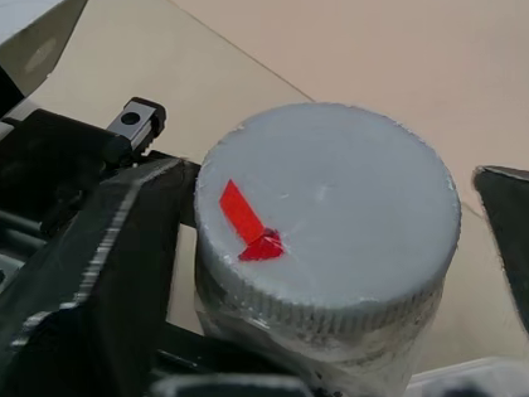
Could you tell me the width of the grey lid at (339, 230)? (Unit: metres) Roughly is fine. Around 0.05 metres
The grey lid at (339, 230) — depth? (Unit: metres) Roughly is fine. Around 0.08 metres
